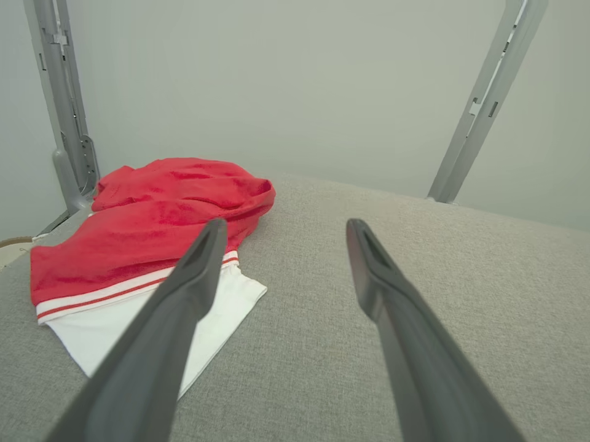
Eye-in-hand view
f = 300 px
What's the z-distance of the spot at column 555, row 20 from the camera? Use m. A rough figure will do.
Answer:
0.60 m
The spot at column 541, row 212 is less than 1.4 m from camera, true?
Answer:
yes
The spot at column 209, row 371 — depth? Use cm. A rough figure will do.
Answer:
21 cm
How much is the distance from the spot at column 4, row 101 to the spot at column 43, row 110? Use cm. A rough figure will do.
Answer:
11 cm
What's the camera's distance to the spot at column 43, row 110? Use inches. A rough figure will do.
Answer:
25 in
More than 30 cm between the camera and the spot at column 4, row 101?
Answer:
yes
